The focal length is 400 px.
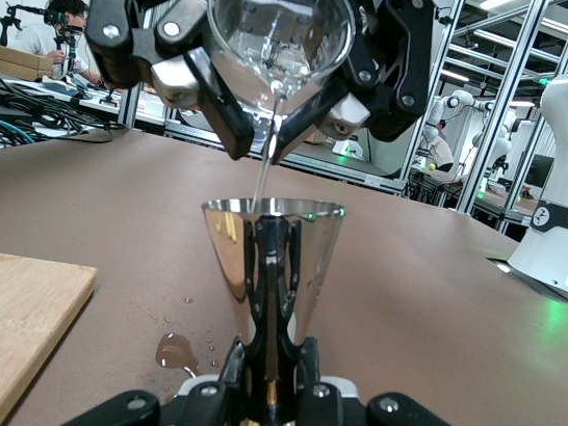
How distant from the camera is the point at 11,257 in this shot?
322mm

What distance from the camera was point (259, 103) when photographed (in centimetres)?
18.0

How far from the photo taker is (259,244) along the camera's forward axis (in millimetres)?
113

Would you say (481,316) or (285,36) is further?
(481,316)

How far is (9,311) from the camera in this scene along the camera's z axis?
258mm

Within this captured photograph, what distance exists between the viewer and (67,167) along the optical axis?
673 mm

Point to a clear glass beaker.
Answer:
(281, 32)

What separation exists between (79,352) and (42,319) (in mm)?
31

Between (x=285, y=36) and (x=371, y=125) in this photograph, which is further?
(x=371, y=125)

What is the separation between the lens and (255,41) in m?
0.176

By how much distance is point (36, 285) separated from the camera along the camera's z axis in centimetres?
29.3

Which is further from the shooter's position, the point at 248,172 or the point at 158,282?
the point at 248,172

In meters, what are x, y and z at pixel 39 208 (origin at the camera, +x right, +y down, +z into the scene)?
(-0.283, -0.006, 0.475)

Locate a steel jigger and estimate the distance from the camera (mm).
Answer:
(273, 256), 114 mm

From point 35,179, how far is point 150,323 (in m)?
0.386

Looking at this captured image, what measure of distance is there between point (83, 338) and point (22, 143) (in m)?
0.657

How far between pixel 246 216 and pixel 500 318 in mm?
516

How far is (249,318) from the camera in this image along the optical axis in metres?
0.124

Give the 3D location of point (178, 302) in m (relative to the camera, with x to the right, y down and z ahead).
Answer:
(-0.091, 0.078, 0.353)

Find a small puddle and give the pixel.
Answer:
(174,351)
